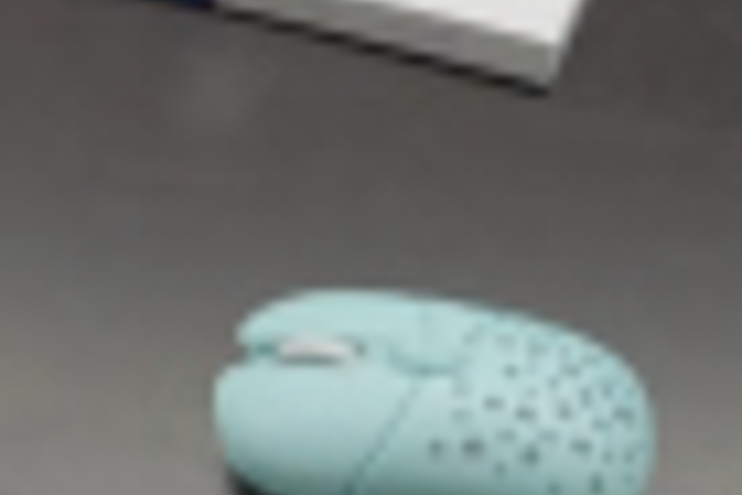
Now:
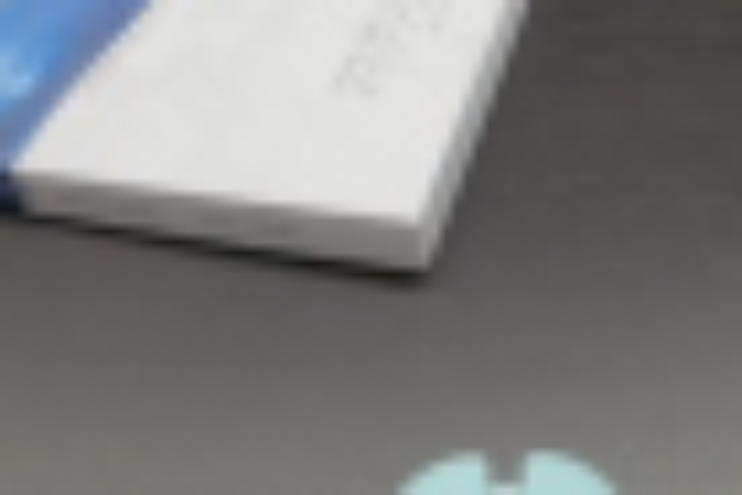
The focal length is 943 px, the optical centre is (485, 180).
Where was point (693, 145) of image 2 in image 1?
[738, 49]
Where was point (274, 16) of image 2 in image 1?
out of view
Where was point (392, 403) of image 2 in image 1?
[526, 161]
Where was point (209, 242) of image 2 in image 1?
[373, 45]
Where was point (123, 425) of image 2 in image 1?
[312, 148]
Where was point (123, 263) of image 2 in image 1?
[300, 49]
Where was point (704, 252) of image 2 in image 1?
out of view
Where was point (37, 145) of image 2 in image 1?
out of view
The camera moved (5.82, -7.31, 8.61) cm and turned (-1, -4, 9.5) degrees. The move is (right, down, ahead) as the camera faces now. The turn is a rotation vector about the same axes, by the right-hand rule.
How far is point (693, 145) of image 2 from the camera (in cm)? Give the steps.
In image 1: (738, 49)
Lens distortion: too large to triangulate
Depth ≈ 30.7 cm
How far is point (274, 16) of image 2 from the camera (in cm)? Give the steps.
In image 1: out of view, so can't triangulate
Depth ≈ 34.0 cm
